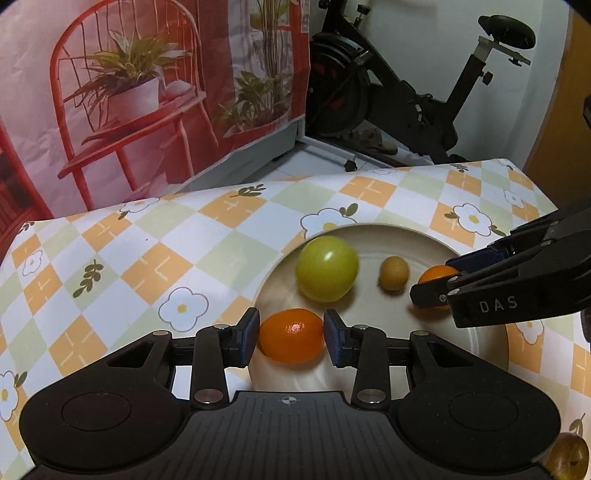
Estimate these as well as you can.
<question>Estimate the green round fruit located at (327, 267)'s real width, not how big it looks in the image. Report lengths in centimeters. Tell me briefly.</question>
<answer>About 4.2 cm.</answer>
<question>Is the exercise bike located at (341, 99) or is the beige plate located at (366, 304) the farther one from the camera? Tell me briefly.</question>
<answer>The exercise bike is further away.</answer>
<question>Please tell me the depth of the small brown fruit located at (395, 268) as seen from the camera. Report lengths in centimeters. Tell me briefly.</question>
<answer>Approximately 20.2 cm.</answer>
